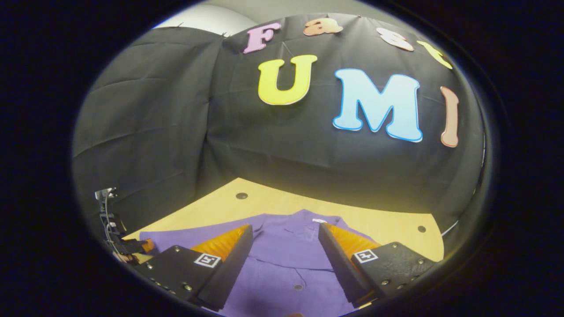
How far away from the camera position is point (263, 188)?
69.0cm

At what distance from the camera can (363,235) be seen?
0.36m

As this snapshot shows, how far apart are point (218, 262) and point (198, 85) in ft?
3.80

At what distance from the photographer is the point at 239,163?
78.7 cm

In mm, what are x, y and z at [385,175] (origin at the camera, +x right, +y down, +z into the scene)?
(406, 57, 449)

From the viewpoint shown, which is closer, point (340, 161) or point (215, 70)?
point (340, 161)

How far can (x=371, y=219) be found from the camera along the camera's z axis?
442 mm

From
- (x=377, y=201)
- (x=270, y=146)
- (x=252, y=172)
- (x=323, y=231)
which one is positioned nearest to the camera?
(x=323, y=231)

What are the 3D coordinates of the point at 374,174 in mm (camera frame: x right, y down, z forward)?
(362, 53, 471)

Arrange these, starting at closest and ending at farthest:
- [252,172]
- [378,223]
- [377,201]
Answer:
[378,223], [377,201], [252,172]

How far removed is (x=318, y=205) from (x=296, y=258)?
0.985 ft

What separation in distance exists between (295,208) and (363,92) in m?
0.59

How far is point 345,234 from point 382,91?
0.56 meters

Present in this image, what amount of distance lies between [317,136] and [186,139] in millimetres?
884

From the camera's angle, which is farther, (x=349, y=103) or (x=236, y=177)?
(x=236, y=177)

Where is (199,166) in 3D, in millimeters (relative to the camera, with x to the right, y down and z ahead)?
(-643, 35, 968)

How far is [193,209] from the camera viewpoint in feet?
1.49

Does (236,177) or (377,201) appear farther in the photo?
(236,177)

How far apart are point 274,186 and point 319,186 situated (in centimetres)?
23.3

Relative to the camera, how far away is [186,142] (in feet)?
2.75

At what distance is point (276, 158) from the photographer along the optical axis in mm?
668

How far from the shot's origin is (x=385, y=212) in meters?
0.46

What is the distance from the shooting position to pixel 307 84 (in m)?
0.51
